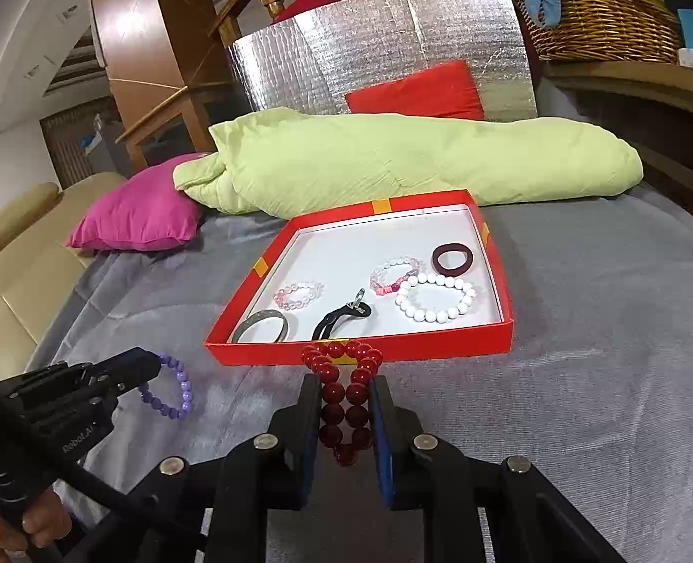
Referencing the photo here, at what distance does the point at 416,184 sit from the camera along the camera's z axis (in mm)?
433

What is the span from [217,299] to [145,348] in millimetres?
125

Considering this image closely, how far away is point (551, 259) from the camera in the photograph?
27.1 cm

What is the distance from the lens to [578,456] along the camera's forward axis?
0.118m

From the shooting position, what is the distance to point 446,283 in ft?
0.884

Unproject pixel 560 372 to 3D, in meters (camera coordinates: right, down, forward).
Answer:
(0.148, 0.059, 0.168)

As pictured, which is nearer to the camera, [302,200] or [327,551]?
[327,551]

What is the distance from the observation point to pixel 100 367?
14.5 centimetres

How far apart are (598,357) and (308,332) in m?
0.247

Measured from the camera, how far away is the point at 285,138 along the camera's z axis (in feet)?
1.598

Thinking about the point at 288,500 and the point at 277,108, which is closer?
the point at 288,500

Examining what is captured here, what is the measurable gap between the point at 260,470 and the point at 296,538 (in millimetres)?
123

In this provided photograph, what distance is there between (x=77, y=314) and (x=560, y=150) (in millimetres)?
991

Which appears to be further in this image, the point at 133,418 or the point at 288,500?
the point at 133,418

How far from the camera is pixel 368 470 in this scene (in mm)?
159

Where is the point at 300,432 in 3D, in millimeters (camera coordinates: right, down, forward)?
(-13, 44, 82)

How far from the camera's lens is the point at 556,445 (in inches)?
5.14
